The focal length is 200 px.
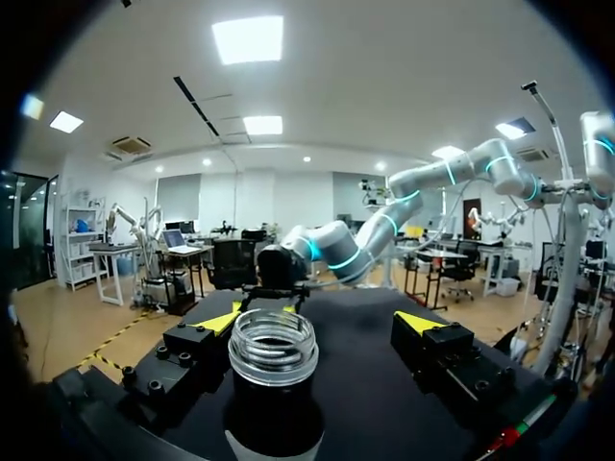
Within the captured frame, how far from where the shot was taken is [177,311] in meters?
1.789

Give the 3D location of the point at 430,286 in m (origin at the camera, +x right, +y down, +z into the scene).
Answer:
(2.220, 0.947, 3.321)

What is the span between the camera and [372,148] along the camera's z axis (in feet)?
10.864

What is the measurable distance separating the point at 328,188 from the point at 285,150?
141.6cm

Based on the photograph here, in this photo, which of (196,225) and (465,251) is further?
(196,225)

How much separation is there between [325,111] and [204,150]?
2.058 metres

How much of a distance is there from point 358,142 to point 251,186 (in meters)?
2.332

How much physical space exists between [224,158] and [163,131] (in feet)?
4.540

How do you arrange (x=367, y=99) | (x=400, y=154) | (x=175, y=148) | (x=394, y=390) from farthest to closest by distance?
(x=400, y=154) → (x=175, y=148) → (x=367, y=99) → (x=394, y=390)

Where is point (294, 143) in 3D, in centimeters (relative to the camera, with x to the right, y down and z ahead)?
(-30.6, -150.7, 304.9)

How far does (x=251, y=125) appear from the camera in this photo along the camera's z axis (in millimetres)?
2329

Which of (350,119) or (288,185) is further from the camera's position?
(288,185)

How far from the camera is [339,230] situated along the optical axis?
0.523 m

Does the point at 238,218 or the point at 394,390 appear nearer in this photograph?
the point at 394,390

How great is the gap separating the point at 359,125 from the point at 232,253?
7.577 ft

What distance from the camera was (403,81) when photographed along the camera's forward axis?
1406 millimetres

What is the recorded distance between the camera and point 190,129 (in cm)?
214.6

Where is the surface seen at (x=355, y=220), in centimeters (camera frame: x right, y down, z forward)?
(90.9, -35.6, 439.6)

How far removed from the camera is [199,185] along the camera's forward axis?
3.957 metres

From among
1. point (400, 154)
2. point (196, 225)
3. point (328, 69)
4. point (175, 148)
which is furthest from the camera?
point (196, 225)

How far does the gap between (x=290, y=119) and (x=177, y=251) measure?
2.064 meters

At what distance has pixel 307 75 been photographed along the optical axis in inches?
57.24

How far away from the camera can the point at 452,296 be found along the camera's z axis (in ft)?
9.173
